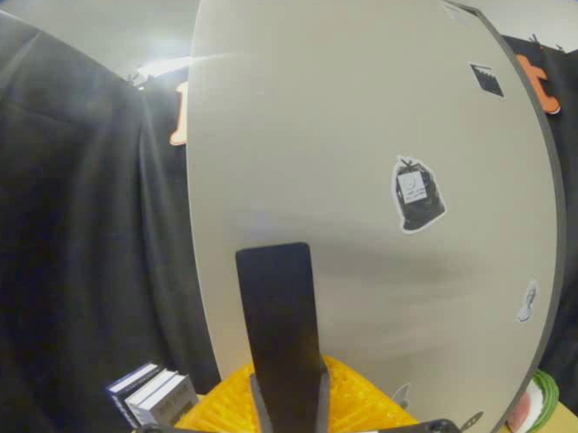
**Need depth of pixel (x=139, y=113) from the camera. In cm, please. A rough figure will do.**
91cm.

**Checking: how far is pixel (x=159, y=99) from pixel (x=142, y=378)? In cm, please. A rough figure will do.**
102cm.

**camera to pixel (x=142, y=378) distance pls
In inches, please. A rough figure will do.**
17in.

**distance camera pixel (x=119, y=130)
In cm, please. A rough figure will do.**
81cm.

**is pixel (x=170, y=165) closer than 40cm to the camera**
No.

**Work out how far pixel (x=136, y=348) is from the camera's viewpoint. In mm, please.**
677mm.

